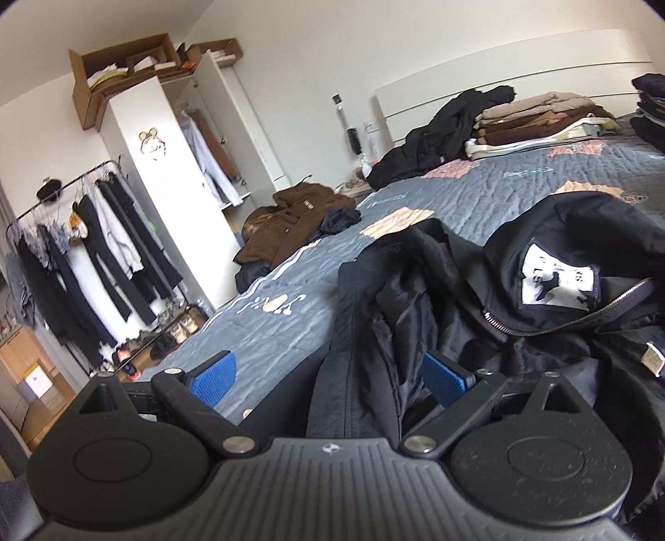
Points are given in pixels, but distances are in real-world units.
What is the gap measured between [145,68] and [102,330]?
1.78 meters

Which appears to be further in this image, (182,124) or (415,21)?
(182,124)

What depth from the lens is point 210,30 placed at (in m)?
1.86

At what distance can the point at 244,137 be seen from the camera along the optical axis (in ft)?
6.29

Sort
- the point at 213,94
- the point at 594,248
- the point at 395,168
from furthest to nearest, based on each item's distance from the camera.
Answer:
the point at 213,94, the point at 395,168, the point at 594,248

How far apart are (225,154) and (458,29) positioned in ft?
5.91

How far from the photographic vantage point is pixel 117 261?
1.59 meters

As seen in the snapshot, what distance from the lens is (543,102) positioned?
2.768ft

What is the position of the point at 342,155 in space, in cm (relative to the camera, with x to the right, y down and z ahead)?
(8.5, -88.6, 205.7)

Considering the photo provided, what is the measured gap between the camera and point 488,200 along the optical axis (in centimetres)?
70.0

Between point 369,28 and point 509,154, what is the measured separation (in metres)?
1.18

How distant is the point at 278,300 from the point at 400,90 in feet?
4.83

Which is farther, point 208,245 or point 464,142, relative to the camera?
point 208,245

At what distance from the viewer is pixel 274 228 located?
1.32 meters

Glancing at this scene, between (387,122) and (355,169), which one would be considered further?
(355,169)

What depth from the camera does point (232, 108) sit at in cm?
180.4

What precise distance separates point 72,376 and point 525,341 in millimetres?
2365

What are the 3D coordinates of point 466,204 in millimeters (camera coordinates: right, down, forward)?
(354, -201, 738)

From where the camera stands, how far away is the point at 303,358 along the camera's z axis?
1.524 feet

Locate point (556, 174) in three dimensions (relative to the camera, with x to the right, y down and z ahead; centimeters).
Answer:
(62.2, -29.3, 64.8)

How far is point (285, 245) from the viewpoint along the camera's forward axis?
1230 mm

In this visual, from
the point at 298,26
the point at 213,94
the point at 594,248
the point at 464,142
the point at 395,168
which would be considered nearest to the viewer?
the point at 594,248

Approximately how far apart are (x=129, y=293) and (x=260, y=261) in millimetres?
1092
